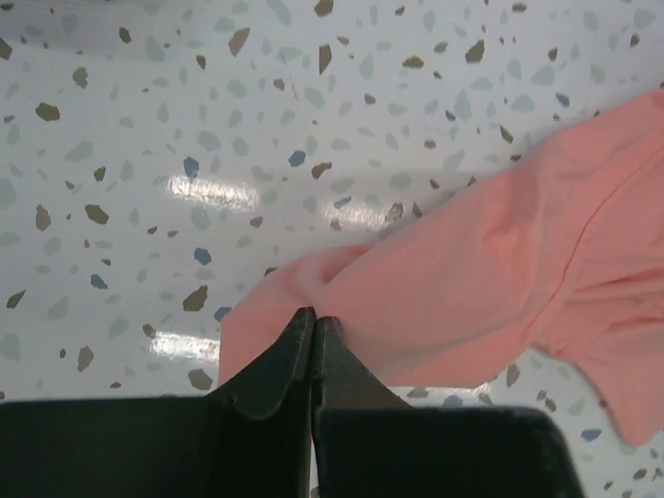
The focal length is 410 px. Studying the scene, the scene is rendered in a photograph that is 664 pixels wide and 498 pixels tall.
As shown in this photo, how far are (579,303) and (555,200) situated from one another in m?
0.095

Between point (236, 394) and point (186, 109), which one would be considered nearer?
point (236, 394)

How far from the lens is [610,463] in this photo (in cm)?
36.7

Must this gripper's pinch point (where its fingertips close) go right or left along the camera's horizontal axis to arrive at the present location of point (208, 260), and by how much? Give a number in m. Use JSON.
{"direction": "left", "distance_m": 0.101}

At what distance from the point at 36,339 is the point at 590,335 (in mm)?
468

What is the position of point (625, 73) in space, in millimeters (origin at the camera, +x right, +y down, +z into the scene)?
(268, -168, 374)

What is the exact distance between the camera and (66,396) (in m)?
0.326

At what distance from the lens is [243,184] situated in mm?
341

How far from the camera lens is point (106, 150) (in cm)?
33.2

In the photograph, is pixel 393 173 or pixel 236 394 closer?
pixel 236 394

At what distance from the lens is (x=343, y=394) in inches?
2.97

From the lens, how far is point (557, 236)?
1.082 feet

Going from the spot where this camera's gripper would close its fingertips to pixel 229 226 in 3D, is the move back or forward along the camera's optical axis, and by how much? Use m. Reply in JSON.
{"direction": "forward", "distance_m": 0.192}

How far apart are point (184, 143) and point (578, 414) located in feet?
1.389

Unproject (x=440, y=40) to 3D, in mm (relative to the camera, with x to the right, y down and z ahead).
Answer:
(91, -189, 359)

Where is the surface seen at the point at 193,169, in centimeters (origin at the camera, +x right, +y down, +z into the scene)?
(-12.2, -6.9, 33.8)

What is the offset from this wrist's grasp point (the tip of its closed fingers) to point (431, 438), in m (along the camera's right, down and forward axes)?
(0.015, -0.010, -0.117)

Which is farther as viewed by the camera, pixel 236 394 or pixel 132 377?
pixel 132 377

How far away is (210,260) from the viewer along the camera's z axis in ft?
1.109

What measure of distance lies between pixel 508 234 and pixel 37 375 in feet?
1.276

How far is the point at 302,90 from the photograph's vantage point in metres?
0.347

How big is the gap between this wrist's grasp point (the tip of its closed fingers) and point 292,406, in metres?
0.080

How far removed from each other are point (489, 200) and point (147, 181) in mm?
278

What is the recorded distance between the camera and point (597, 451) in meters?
0.366

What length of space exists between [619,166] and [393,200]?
195 millimetres
